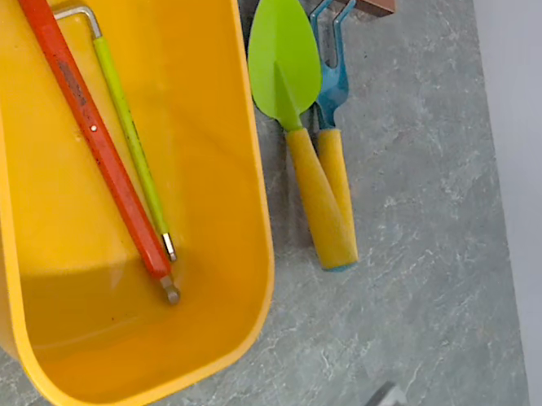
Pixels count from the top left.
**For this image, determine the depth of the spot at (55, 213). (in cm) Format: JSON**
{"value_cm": 28.7}

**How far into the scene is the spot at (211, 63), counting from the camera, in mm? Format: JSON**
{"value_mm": 325}

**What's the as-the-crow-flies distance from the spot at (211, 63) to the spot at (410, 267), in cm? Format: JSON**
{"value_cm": 33.3}

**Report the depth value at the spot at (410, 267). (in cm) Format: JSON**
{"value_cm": 59.1}

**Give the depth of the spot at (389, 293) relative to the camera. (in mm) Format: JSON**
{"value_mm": 558}

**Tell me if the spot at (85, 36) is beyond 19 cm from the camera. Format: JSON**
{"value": true}

